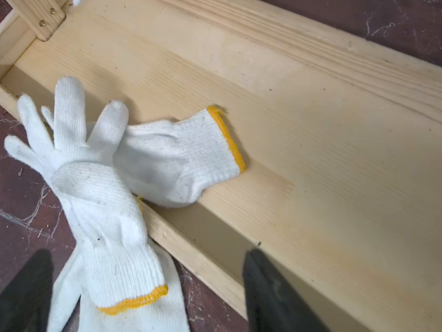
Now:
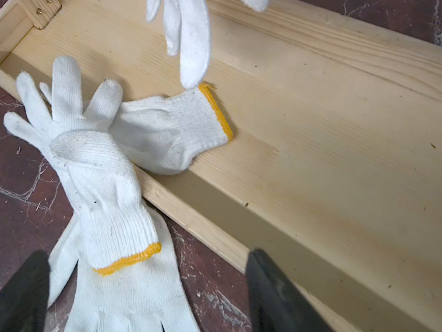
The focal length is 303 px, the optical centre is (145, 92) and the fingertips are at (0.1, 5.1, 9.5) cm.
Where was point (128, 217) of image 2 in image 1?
[134, 257]
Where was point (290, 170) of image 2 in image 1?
[307, 207]
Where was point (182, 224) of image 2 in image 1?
[191, 270]
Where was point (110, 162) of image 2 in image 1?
[114, 200]
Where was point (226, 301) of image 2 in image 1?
out of view
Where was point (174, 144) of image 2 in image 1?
[183, 175]
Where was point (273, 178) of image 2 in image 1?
[289, 216]
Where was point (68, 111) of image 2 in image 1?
[71, 138]
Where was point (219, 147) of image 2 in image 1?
[230, 179]
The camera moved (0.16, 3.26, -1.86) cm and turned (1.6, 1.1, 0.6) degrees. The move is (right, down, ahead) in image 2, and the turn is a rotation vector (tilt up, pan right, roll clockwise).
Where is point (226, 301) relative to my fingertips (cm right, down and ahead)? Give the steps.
In image 1: out of view, so can't triangulate
Depth ≈ 26.2 cm
Right of the camera ≈ 7.0 cm
Down from the camera ≈ 16.9 cm
Offset = (right, down, depth) − fingertips = (7.0, 16.9, 26.2) − (0.1, 5.1, 9.5) = (6.9, 11.8, 16.7) cm
Between the fingers? no
